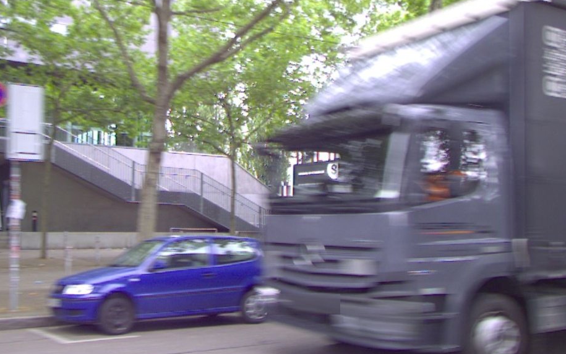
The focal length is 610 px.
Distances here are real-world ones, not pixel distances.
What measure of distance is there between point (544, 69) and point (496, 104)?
0.55m

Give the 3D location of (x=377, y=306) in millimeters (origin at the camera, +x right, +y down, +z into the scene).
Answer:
(931, 1278, 6446)

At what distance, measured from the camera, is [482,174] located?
6410 mm

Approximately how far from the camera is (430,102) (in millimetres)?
6618

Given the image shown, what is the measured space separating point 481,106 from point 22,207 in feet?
74.6

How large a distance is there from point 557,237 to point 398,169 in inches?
78.5

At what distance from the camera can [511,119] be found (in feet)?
22.5

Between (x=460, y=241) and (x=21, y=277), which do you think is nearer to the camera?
(x=460, y=241)

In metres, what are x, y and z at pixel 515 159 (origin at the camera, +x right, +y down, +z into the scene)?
(2.30, -0.15, 6.77)

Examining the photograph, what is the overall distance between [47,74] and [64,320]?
32.9 feet

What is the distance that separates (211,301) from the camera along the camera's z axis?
30.7 ft

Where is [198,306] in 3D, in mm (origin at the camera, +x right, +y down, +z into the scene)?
(-1308, 1914, 9245)

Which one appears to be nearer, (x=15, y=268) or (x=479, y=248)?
(x=479, y=248)

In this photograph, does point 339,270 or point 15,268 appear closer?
point 339,270

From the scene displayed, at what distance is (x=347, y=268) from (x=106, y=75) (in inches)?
489

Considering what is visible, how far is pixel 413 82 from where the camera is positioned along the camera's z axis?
693cm

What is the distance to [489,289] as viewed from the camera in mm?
6424

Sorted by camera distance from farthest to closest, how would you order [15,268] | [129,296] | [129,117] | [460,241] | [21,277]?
1. [129,117]
2. [15,268]
3. [21,277]
4. [129,296]
5. [460,241]

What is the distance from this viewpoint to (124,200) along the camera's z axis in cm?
2789

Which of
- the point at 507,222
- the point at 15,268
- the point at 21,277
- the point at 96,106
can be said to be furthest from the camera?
the point at 96,106

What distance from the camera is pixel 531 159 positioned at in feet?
22.7

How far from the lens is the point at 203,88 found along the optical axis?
78.4ft

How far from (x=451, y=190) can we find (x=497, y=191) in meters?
0.38
